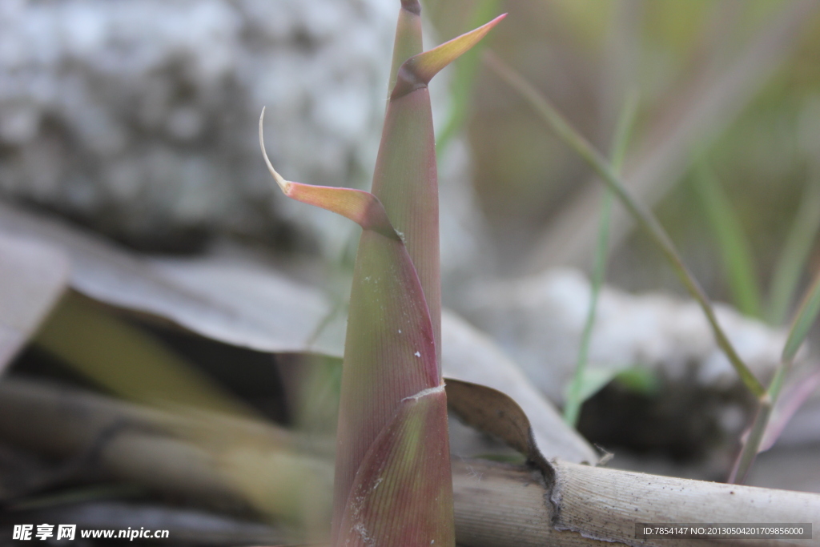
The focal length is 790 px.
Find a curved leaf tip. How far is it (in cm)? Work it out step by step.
Position in the image: (267, 160)
Edge pixels: (262, 107), (284, 195)
Apparent span = √((284 − 262)² + (195 − 107)²) = 91 px
True span ≈ 1.7 cm
Distance = focal length × true span / apparent span = 790 × 1.7 / 91 = 14.8 cm
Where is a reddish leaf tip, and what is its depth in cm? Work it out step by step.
Position in the image: (437, 60)
Edge pixels: (390, 95), (506, 14)
Apparent span = √((506 − 390)² + (95 − 14)²) = 141 px
True span ≈ 2.7 cm
Distance = focal length × true span / apparent span = 790 × 2.7 / 141 = 15.1 cm
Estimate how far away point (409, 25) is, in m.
0.157
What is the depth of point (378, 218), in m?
0.152
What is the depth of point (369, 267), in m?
0.154
